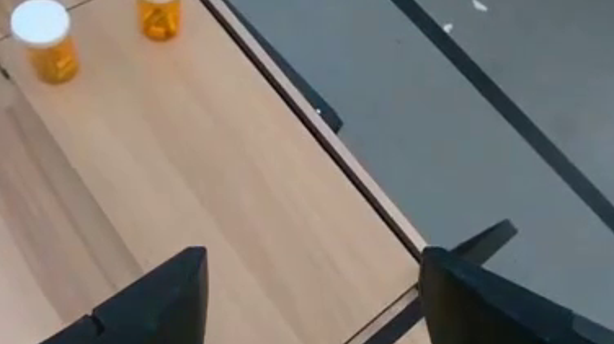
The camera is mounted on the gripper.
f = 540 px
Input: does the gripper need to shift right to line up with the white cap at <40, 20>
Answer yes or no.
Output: no
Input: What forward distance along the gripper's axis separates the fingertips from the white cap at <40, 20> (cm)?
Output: 35.0 cm
